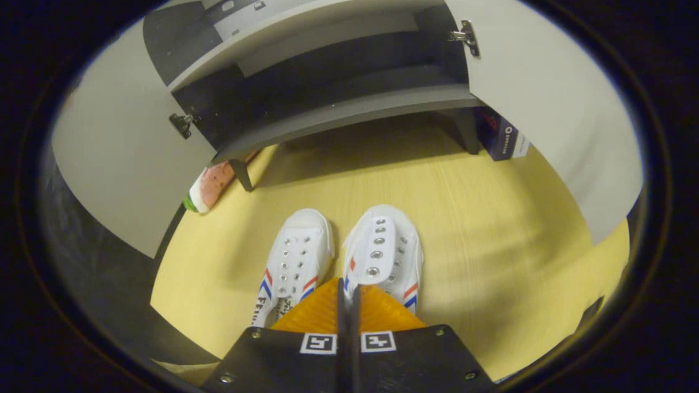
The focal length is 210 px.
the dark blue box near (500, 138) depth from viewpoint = 0.24 m
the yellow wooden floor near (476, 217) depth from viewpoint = 0.23 m
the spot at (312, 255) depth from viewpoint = 0.21 m
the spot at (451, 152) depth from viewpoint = 0.32 m
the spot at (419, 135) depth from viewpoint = 0.37 m
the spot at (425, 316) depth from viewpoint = 0.17 m
